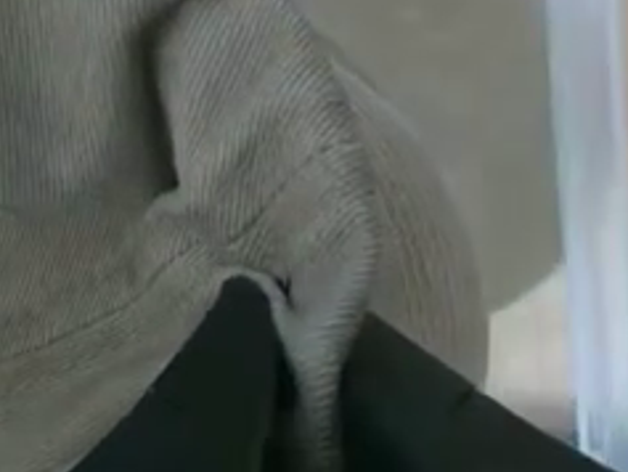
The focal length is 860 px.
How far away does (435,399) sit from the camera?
7.6 centimetres

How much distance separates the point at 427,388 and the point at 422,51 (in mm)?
260

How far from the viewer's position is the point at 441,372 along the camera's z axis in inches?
3.22

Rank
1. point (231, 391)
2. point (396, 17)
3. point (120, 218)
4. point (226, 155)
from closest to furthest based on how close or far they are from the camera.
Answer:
point (231, 391) < point (226, 155) < point (120, 218) < point (396, 17)

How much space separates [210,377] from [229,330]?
1.2cm

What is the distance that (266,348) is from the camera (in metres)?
0.09

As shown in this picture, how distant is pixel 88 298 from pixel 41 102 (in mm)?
43

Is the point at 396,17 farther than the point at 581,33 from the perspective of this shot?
Yes

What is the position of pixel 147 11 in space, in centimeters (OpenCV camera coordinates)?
(-2.6, -3.5, 13.0)

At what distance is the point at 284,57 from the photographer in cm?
11.5

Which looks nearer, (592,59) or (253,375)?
(253,375)

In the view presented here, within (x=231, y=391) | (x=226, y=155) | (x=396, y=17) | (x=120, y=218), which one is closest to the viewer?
(x=231, y=391)

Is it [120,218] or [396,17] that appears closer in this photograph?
[120,218]

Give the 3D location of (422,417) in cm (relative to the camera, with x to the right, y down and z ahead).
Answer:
(0.8, 1.4, 7.3)

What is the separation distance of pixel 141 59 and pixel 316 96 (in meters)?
0.04

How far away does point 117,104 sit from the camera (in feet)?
0.45

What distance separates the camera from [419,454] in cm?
6.7

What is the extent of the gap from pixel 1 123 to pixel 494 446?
0.339 ft

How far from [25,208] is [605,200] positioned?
0.360 ft

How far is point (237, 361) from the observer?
0.273 feet

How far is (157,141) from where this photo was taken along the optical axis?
0.464 ft

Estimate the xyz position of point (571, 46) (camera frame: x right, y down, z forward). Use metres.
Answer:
(0.047, -0.036, 0.165)

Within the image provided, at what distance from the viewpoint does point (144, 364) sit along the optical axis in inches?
6.39
